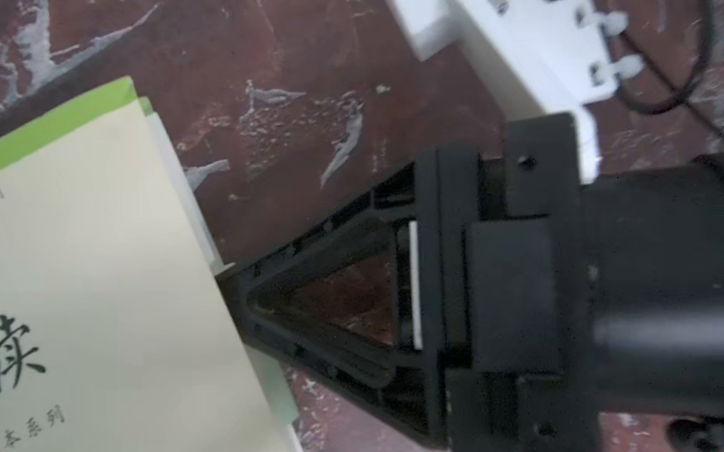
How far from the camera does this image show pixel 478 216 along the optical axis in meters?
0.121

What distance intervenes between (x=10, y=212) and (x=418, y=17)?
0.136m

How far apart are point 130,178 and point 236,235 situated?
0.049 metres

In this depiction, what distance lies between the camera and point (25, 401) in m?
0.150

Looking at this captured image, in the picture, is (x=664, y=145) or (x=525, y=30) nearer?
(x=525, y=30)

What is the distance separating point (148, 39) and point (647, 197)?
178 millimetres

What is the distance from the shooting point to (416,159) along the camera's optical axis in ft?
0.415

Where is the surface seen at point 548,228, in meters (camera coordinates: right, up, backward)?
(0.035, 0.000, -0.104)

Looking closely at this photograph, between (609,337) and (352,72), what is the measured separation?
5.59 inches

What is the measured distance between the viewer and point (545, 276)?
0.102 metres

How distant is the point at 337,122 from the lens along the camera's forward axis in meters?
0.212

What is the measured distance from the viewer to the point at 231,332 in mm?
156

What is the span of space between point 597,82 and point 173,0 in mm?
158

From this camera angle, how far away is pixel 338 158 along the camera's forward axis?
0.688 ft

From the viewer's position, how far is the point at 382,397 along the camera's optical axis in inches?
5.11

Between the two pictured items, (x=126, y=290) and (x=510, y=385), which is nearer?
(x=510, y=385)

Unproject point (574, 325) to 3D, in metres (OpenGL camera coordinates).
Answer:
(0.039, -0.018, -0.102)

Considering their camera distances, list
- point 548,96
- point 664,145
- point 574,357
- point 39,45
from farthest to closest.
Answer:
1. point 664,145
2. point 39,45
3. point 548,96
4. point 574,357

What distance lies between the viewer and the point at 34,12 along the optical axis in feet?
0.623

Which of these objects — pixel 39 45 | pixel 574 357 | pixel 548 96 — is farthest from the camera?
pixel 39 45

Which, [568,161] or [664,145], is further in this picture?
[664,145]

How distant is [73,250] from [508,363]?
130mm

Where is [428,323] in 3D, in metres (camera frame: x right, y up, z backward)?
(0.014, -0.021, -0.120)
